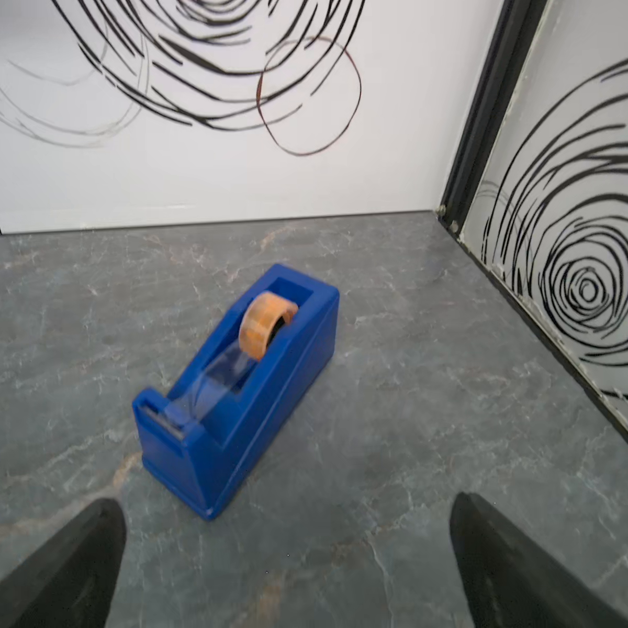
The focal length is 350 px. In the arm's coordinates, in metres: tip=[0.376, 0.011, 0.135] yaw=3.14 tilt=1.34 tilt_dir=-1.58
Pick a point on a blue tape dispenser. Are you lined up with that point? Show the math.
Blue tape dispenser: at (190, 435)
Spot straight below the gripper: (277, 627)
Offset right in the picture ~ -0.046 m
Offset up in the picture ~ 0.055 m
Picture right, in the arm's axes = (cos(yaw), sin(yaw)) = (cos(3.14), sin(3.14)) = (-1.000, 0.002)
Picture up, in the arm's axes = (-sin(yaw), cos(yaw)) = (-0.002, -1.000)
Move = offset right * picture right + offset up * picture up = -0.046 * (-1.000, 0.002) + 0.055 * (-0.002, -1.000) = (0.046, -0.055) m
New position = tip + move = (0.376, 0.011) + (0.046, -0.055) = (0.422, -0.044) m
Length of the move = sqrt(0.046**2 + (-0.055)**2) = 0.072 m
Lined up (within 0.02 m)? 0.072 >= 0.02, so no
